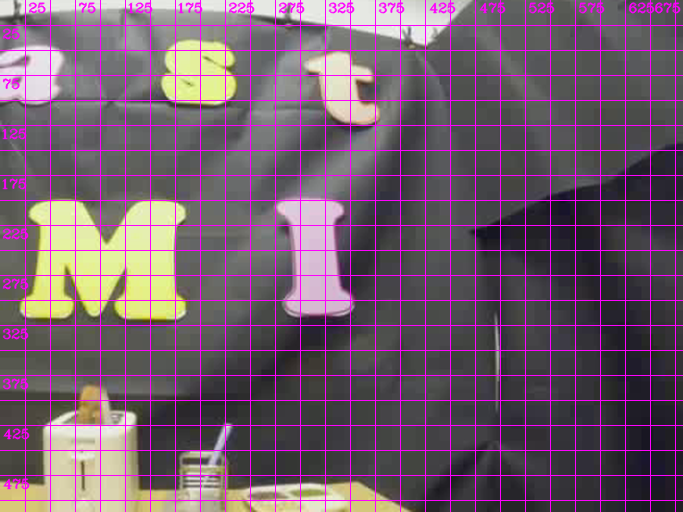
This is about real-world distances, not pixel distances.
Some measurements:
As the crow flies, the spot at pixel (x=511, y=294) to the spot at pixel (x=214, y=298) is 26.4 inches.
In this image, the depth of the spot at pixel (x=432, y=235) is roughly 44.3 inches.
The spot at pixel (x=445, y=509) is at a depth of 37.2 inches.
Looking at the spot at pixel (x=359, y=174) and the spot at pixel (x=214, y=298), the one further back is the spot at pixel (x=359, y=174).
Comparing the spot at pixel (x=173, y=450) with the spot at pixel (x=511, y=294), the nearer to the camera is the spot at pixel (x=173, y=450).
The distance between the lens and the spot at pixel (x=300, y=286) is 39.1 inches.
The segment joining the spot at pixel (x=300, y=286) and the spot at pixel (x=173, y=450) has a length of 18.2 inches.
